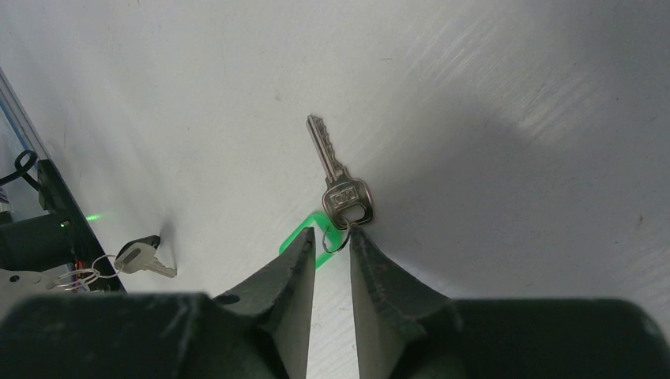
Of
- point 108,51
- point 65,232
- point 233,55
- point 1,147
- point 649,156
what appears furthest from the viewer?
point 1,147

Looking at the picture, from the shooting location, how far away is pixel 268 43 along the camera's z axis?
0.517ft

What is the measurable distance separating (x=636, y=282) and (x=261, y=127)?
15.7 centimetres

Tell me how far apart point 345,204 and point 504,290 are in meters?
0.070

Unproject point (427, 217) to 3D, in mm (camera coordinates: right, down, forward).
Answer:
(35, 10, 131)

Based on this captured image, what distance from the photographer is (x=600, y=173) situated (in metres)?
0.096

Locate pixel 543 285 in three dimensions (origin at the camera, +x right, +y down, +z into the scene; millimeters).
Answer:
(69, 31, 112)

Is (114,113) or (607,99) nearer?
(607,99)

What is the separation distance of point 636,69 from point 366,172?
88 mm

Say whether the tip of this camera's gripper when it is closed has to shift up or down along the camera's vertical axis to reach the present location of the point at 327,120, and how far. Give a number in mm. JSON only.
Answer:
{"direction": "up", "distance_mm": 49}

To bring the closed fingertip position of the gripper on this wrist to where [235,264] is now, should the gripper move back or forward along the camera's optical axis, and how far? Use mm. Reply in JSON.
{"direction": "forward", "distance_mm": 68}

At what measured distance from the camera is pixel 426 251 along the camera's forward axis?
0.134 metres

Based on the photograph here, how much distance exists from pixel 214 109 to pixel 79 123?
222 millimetres

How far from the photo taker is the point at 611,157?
9.3cm

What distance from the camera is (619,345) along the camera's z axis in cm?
3.0

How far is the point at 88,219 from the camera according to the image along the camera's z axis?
0.377 metres

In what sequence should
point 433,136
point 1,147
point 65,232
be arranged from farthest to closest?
point 1,147, point 65,232, point 433,136

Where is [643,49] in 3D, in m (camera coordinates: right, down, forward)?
(0.077, -0.036, 0.085)

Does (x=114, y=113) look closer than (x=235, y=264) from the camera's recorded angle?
No

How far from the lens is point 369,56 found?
5.08 inches

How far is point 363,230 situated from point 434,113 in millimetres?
53

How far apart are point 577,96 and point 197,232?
22.3cm

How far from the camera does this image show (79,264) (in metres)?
0.395

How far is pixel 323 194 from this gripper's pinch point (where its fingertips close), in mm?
19

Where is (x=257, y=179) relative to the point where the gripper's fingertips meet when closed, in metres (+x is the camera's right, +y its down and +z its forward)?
(-0.041, -0.025, 0.035)

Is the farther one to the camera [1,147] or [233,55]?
[1,147]

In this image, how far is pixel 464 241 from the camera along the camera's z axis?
0.124m
